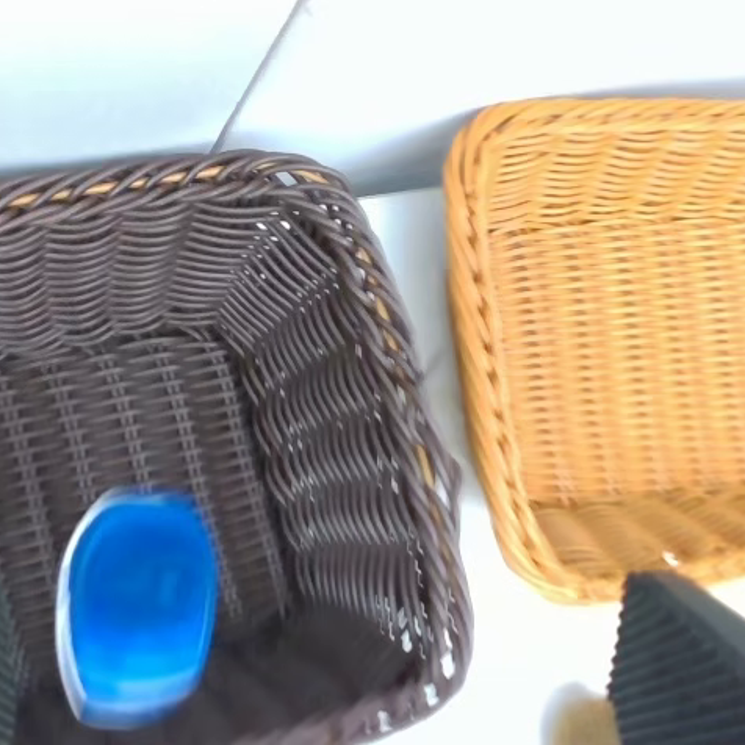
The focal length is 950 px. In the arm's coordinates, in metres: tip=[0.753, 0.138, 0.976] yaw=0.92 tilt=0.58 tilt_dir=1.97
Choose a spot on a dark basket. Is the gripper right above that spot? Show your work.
Dark basket: at (3, 352)
Going straight down, the gripper lands at: (174, 547)
Offset right in the picture: about -0.033 m
Offset up in the picture: about 0.059 m
Picture right, in the arm's axes = (cos(yaw), sin(yaw)) = (cos(0.92), sin(0.92)) = (0.606, 0.796)
Picture up, in the arm's axes = (-sin(yaw), cos(yaw)) = (-0.796, 0.606)
Move = offset right * picture right + offset up * picture up = -0.033 * (0.606, 0.796) + 0.059 * (-0.796, 0.606) = (-0.067, 0.009) m
Goal = tip + move = (0.753, 0.138) + (-0.067, 0.009) = (0.686, 0.147) m
Length of the move = sqrt((-0.067)^2 + 0.009^2) = 0.068 m
Lined up (within 0.02 m)? 0.068 >= 0.02, so no
